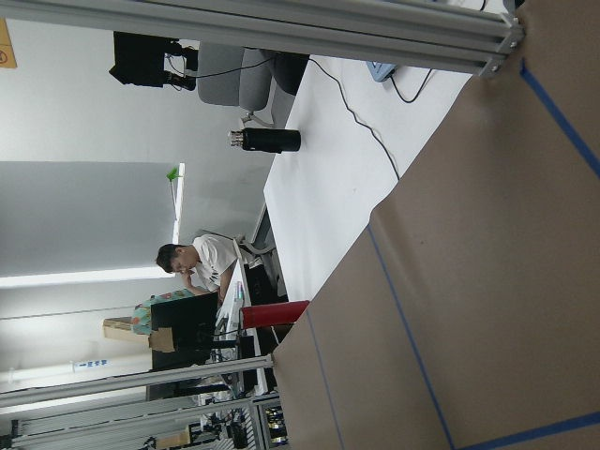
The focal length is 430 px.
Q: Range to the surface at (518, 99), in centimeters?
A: 49.4 cm.
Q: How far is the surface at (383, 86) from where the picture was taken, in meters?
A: 0.941 m.
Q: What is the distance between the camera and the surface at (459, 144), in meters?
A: 0.585 m.
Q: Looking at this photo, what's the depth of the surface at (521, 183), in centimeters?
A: 49.6 cm.
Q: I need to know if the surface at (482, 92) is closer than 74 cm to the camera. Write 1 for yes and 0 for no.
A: 1
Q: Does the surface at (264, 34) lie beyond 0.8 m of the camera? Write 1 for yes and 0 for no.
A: 0
